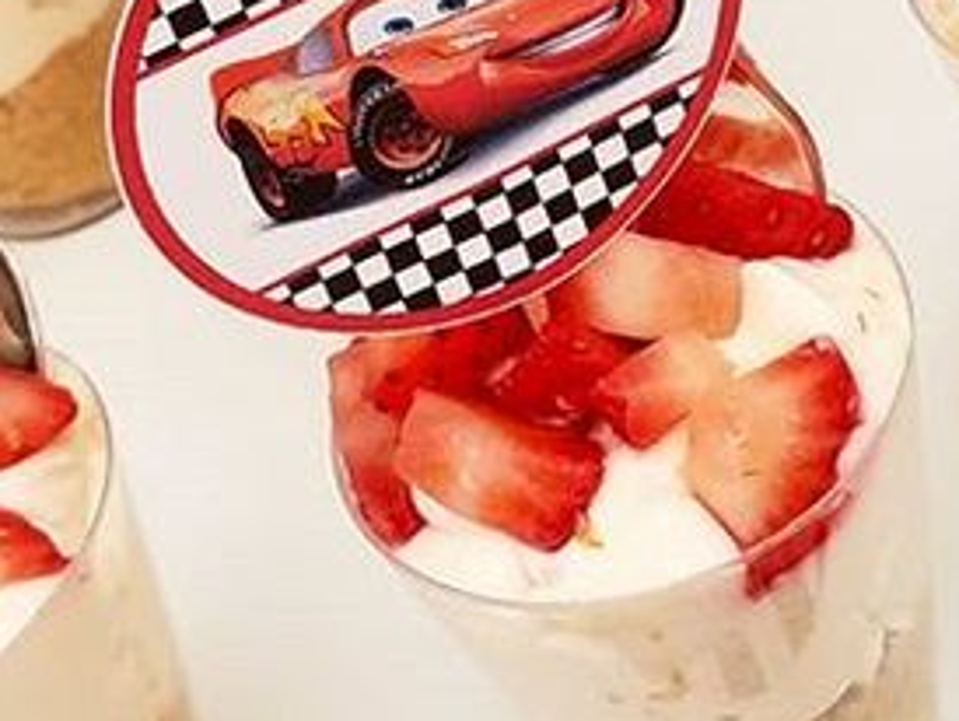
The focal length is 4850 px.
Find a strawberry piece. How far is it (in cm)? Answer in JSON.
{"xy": [775, 453], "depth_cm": 35.5}
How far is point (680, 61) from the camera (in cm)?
36.8
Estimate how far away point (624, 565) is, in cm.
35.5
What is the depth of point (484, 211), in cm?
36.6
